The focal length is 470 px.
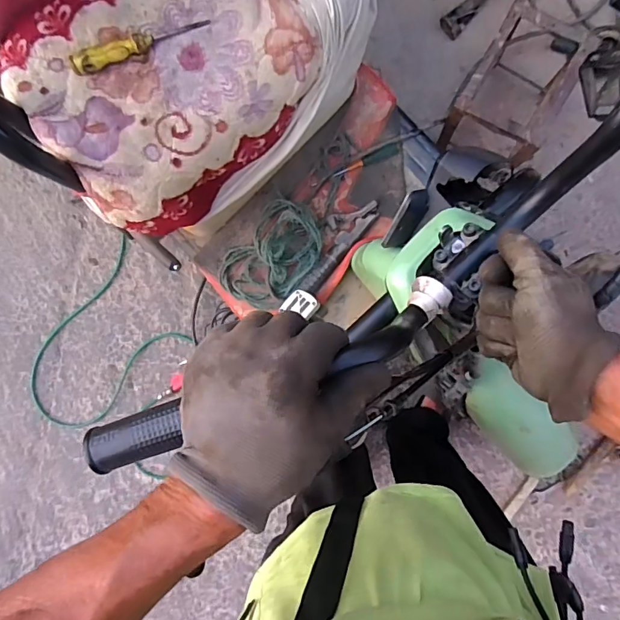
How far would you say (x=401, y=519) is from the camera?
0.48 m

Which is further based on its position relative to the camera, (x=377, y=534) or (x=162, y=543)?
(x=377, y=534)

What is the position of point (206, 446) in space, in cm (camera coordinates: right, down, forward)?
(-6.1, 8.1, 27.8)

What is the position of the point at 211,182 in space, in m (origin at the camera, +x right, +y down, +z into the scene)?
(-0.162, -0.210, 0.773)

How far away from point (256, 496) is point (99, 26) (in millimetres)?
722

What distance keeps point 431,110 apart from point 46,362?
1.34 m

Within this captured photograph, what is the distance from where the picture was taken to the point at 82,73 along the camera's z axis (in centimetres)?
67.8

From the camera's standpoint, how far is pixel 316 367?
10.86 inches

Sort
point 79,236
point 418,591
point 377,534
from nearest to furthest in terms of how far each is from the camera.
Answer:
point 418,591 → point 377,534 → point 79,236

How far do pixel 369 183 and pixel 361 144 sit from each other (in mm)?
89

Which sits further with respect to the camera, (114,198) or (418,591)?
(114,198)

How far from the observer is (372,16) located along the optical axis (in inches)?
32.07

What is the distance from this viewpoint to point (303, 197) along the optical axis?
42.02 inches

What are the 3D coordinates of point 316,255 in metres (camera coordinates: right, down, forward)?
(0.014, -0.121, 1.047)

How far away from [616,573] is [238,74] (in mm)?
1519

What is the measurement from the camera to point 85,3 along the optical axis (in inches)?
26.96

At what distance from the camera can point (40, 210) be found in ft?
4.71

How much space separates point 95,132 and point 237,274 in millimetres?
451

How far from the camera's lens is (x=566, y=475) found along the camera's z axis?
1.25 meters

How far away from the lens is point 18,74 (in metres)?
0.69

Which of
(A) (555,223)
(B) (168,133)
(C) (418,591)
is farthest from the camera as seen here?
(A) (555,223)

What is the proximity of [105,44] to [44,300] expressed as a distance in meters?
0.99

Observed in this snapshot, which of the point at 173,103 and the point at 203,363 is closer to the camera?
the point at 203,363
